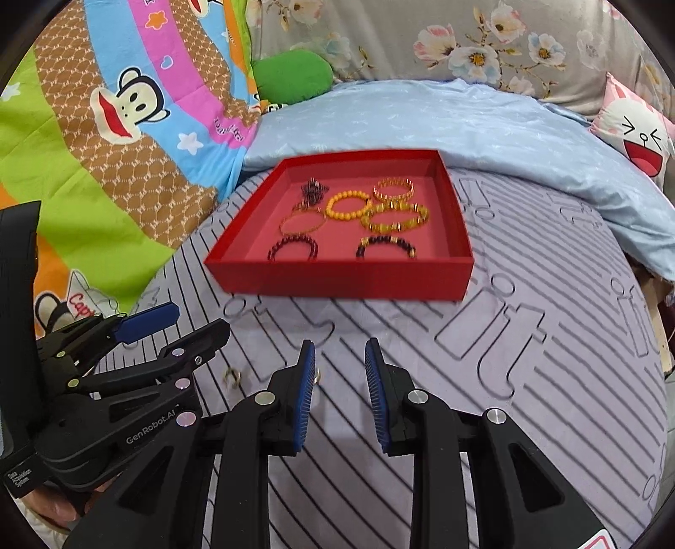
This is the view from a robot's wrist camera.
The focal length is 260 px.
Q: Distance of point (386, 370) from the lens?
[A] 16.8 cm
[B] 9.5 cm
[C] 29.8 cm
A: [B] 9.5 cm
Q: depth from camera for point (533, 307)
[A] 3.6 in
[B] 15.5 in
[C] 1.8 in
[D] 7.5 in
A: [D] 7.5 in
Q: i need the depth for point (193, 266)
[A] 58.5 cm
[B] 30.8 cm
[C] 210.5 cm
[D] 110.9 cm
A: [B] 30.8 cm
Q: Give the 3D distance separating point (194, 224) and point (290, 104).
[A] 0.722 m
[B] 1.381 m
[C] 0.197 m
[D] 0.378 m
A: [A] 0.722 m
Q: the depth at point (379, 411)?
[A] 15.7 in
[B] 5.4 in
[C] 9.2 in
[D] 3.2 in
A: [D] 3.2 in
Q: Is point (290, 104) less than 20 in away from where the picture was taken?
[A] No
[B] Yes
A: [A] No
